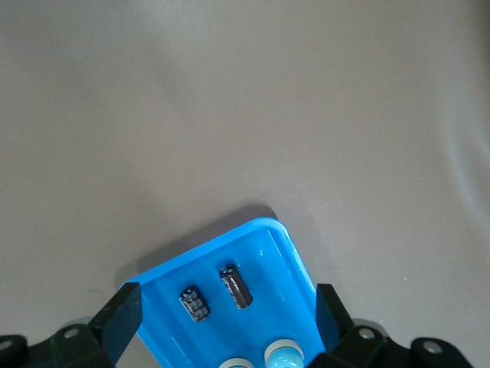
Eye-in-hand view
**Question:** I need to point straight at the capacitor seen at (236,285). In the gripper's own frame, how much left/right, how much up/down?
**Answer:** Move 0.006m left and 0.102m down.

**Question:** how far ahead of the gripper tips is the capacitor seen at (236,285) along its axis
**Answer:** 0.256m forward.

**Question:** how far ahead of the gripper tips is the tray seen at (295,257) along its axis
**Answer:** 0.257m forward.

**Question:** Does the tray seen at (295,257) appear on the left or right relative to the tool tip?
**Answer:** Right, judging by the image.

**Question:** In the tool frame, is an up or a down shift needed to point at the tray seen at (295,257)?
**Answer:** It's down in the gripper's frame.

